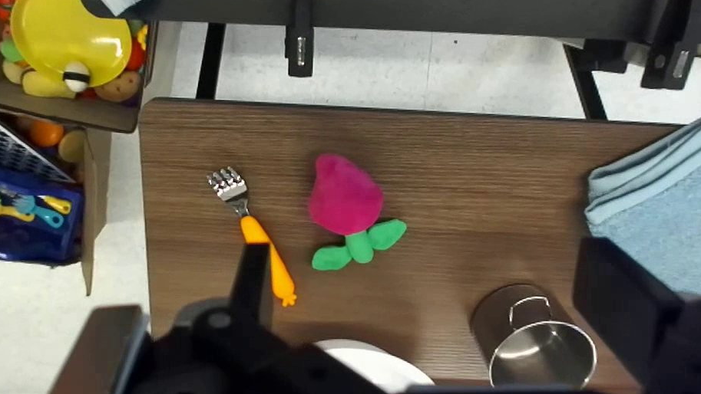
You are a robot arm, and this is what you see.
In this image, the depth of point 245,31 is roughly 115 cm.
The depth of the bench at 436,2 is 43 cm.
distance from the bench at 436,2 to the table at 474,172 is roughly 15 cm
